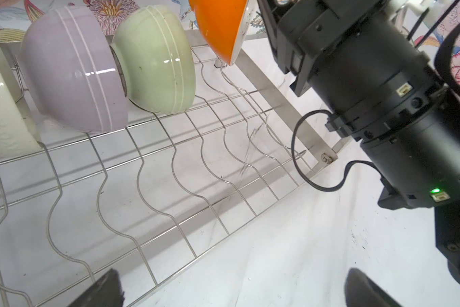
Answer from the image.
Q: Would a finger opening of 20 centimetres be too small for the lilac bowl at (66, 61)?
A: no
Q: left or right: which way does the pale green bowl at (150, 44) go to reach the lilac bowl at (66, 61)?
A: left
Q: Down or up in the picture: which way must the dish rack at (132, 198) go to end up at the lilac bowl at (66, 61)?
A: up
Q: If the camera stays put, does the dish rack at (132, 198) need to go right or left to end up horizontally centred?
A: right
